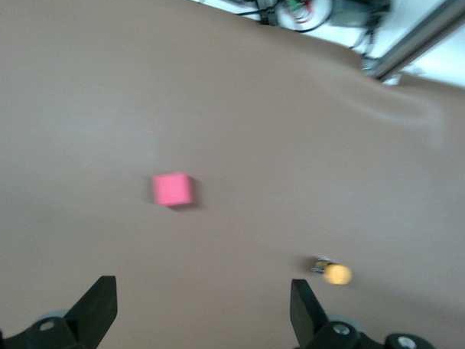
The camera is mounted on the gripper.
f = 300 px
Q: lateral offset of the pink cube at pixel [173, 191] from the end effector's fingertips.
Options: 89 mm to the right | 89 mm to the left
Answer:
89 mm to the left
What forward distance along the approach axis separates the fingertips from the pink cube at pixel [173, 191]?
Options: 297 mm | 621 mm | 430 mm
Answer:
430 mm
